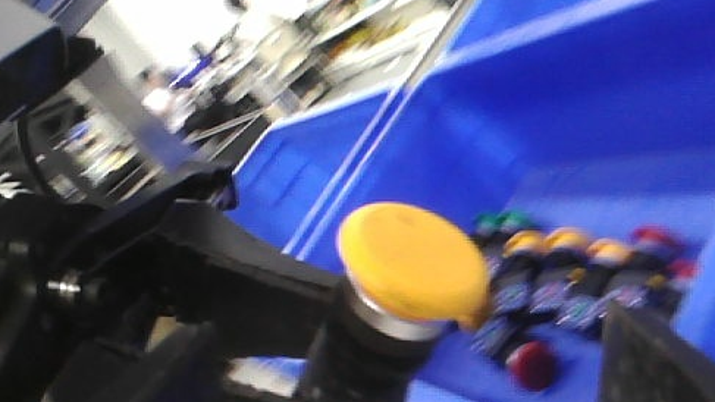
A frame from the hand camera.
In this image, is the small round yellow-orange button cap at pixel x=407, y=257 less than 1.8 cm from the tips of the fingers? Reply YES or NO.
NO.
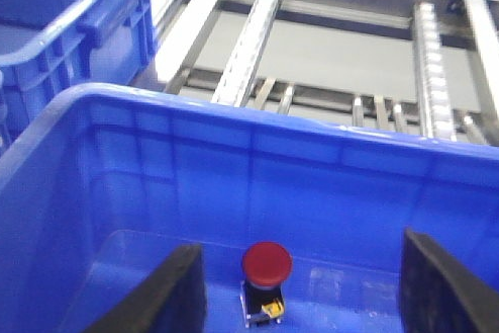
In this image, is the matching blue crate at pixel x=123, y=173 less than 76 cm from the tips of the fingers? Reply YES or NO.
YES.
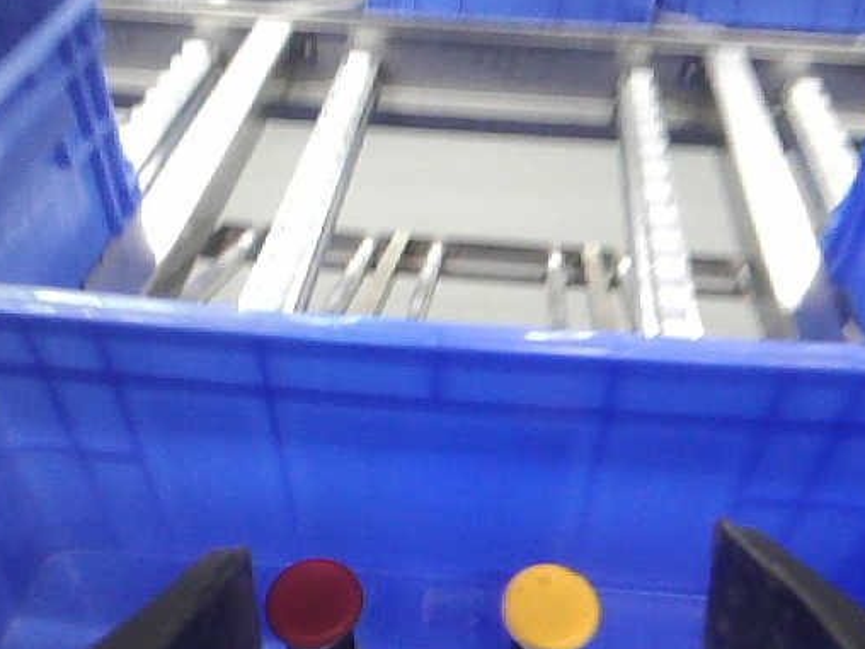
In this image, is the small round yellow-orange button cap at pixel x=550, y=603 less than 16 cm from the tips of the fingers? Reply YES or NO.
NO.
